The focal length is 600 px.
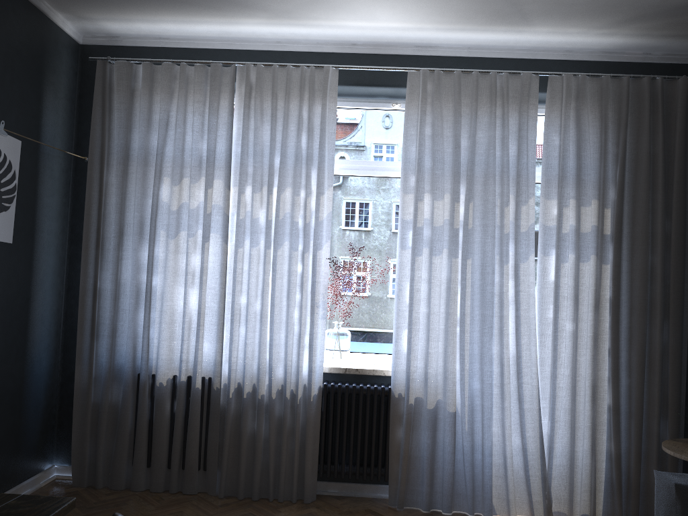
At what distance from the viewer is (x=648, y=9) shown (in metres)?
3.34

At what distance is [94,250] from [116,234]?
0.18 m

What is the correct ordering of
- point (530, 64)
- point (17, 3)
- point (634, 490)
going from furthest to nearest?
point (530, 64), point (634, 490), point (17, 3)

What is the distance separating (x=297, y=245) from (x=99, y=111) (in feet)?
5.17

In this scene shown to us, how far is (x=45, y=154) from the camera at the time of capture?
3.73 meters

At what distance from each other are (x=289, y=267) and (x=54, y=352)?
1.68 m

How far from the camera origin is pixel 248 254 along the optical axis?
383 cm

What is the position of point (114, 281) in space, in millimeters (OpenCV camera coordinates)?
(-1479, 92, 3841)

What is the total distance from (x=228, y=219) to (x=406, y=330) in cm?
134

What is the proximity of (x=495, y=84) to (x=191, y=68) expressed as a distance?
1.98m

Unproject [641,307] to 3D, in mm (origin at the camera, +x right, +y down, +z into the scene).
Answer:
(1838, 246, 3676)

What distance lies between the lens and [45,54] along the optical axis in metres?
3.68

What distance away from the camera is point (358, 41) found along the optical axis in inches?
156

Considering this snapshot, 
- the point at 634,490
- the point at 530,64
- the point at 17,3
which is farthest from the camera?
the point at 530,64

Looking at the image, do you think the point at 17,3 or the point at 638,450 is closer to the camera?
the point at 17,3

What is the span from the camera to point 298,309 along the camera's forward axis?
3791 mm

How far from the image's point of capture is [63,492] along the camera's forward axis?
12.2 ft

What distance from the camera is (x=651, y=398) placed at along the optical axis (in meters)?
3.68

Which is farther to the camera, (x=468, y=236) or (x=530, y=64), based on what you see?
(x=530, y=64)

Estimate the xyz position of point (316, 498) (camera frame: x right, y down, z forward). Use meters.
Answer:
(-0.18, 1.48, 3.83)

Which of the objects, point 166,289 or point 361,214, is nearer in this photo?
point 166,289

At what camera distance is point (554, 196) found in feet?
12.3

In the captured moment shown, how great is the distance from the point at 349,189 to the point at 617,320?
195 cm
